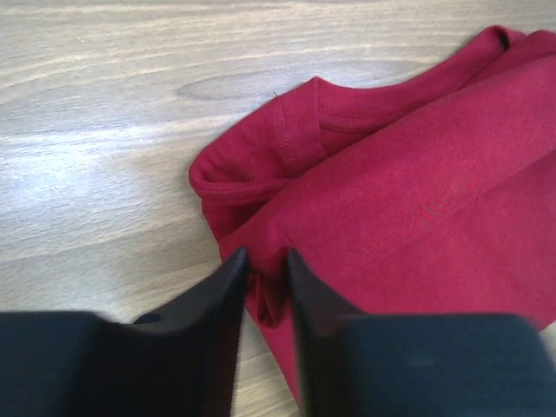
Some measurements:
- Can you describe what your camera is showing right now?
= Dark gripper fingers are at a folded piece of red cloth, which lies on a light surface with a wood-grain pattern.
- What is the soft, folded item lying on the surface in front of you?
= It is a piece of red fabric that looks like a garment.
- distance camera point (291, 205)
Answer in cm. Number only.
= 15.7
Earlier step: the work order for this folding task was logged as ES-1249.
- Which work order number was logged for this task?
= ES-1249
- What's the depth to the red t-shirt located at (408, 208)? Answer in cm. Number only.
= 16.5
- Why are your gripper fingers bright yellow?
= They aren't yellow; they're dark, nearly black.
